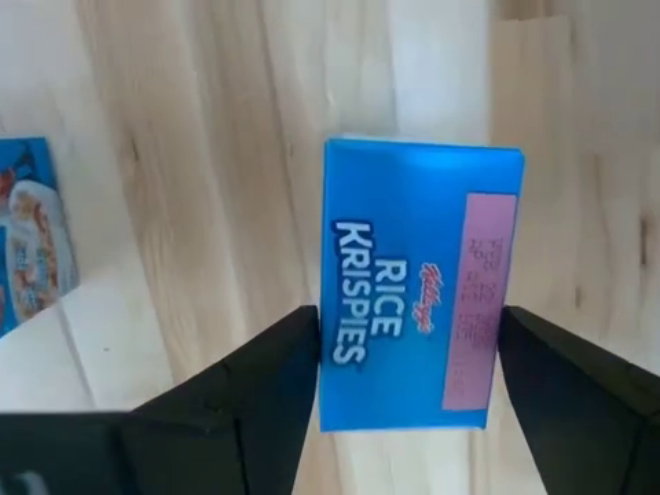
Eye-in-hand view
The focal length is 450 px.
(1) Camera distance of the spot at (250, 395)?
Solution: ~6.4 centimetres
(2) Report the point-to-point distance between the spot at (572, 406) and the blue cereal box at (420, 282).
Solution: ~4.0 centimetres
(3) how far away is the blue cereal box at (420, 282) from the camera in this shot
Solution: ~10.0 centimetres
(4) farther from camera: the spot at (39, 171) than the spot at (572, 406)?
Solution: Yep
